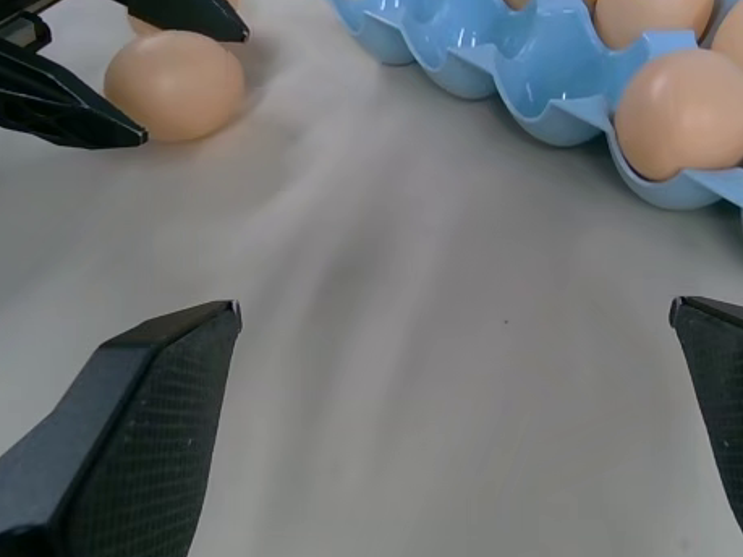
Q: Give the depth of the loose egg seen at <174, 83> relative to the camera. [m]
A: It's 0.242 meters away.
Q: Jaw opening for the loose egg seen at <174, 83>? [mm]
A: 52 millimeters
